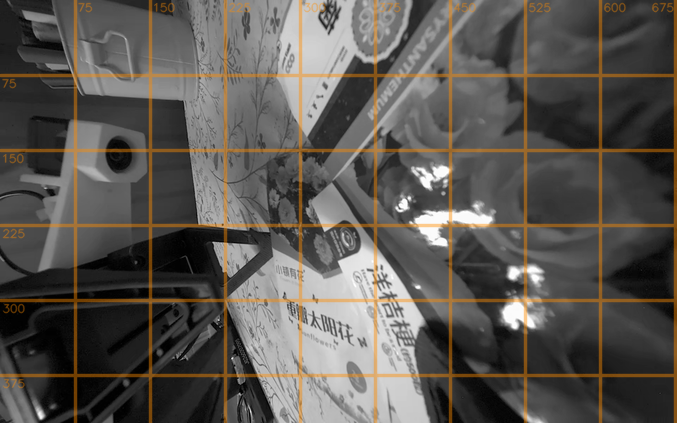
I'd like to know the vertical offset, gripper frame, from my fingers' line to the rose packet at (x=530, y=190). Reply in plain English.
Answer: For the arm to point straight at the rose packet at (x=530, y=190), its up/down shift in the gripper's own frame is 6.5cm up.
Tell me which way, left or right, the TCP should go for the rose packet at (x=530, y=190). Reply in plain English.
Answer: In the photo, the rose packet at (x=530, y=190) is found to the right of the gripper.
